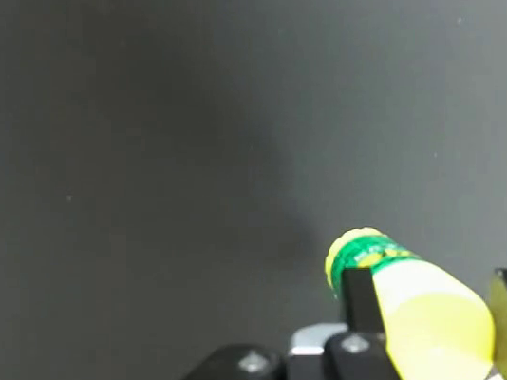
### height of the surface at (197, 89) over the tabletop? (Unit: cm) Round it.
0

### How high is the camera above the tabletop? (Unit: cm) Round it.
32

